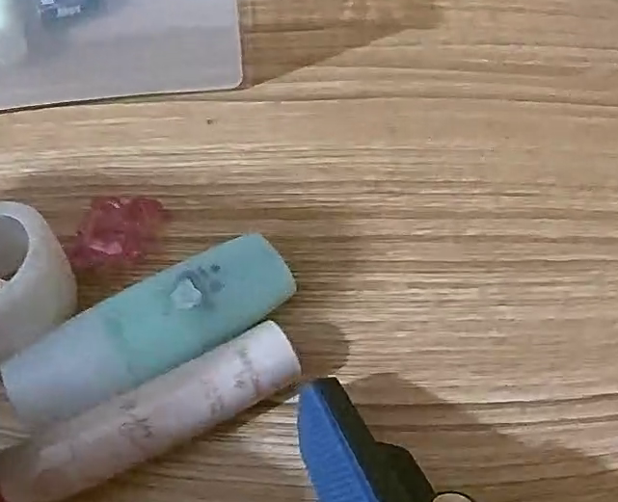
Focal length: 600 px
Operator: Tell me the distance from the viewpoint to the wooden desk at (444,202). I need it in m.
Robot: 0.167 m
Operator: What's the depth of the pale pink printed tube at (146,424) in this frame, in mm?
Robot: 113 mm
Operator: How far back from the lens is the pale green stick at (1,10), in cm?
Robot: 15.9 cm
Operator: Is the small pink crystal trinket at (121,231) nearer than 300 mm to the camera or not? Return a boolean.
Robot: True
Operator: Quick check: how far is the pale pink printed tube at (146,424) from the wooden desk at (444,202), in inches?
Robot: 4.0 in
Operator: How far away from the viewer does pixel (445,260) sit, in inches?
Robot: 6.1 in
